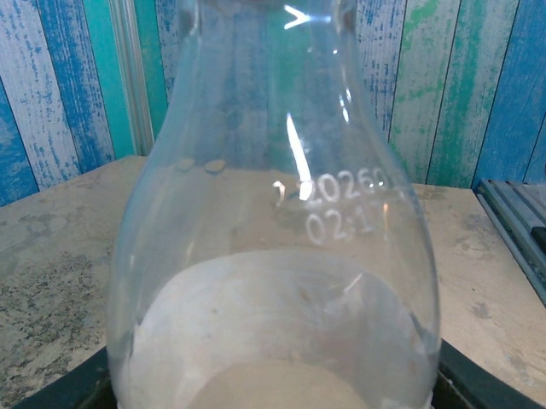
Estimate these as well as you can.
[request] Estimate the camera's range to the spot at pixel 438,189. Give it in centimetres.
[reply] Close to 57.4 cm.
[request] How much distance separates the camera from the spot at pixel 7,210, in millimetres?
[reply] 494 mm, roughly.
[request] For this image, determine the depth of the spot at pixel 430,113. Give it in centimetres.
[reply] I'd estimate 60.0 cm.
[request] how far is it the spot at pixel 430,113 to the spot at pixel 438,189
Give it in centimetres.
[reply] They're about 14.1 cm apart.
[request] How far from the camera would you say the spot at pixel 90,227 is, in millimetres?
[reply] That's 448 mm.
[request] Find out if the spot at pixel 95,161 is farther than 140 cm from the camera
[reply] no
